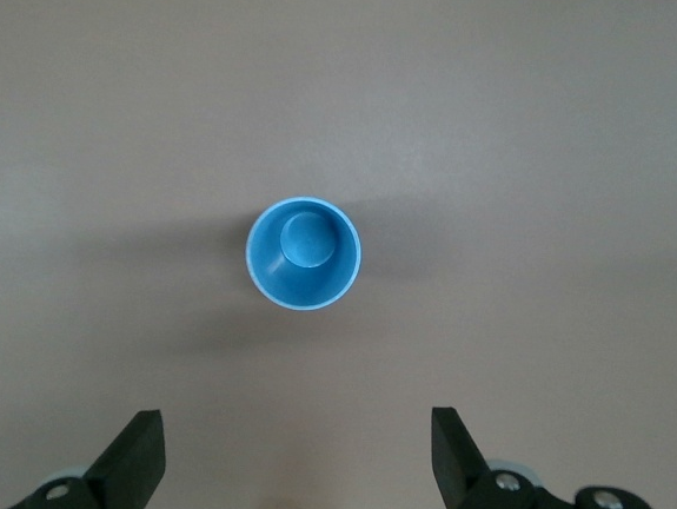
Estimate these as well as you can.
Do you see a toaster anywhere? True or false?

false

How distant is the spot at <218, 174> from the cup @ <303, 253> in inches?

4.3 in

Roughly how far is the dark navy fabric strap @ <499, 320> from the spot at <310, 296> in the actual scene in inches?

not in frame

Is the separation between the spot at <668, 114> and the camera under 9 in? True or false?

false

